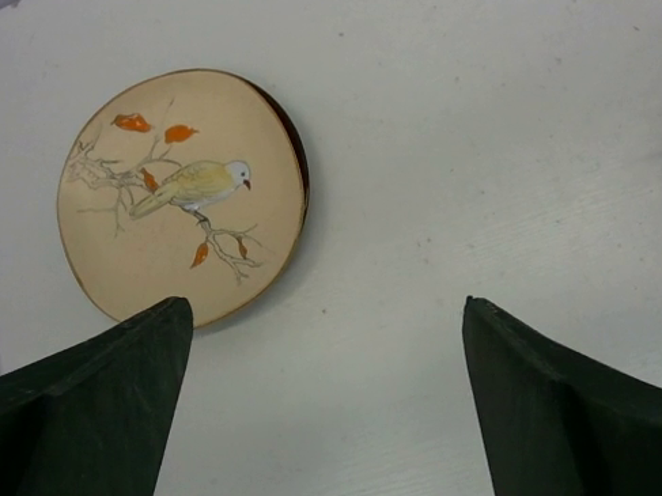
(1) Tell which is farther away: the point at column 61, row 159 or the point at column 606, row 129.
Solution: point at column 61, row 159
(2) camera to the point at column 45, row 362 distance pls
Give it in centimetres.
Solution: 9.8
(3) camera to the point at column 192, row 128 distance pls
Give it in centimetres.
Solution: 42.0
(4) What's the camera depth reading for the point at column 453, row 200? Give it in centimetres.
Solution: 39.0
